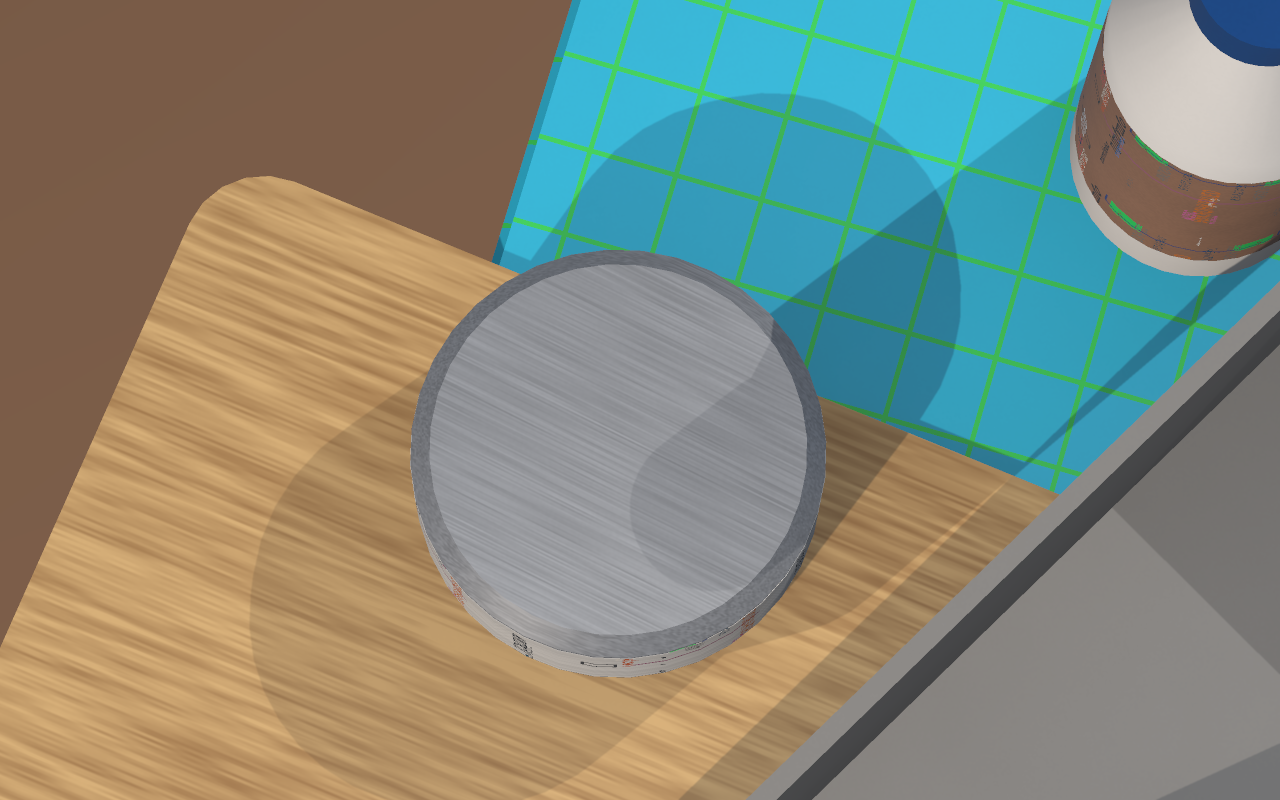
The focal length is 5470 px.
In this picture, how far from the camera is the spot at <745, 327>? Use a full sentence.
Seen from the camera, the spot at <745, 327> lies at a depth of 44.0 inches.
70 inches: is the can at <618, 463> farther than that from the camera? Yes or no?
No
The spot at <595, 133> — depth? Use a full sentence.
From the lens, the spot at <595, 133> is about 45.9 inches away.
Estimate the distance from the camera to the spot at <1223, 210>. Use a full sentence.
Seen from the camera, the spot at <1223, 210> lies at a depth of 43.3 inches.
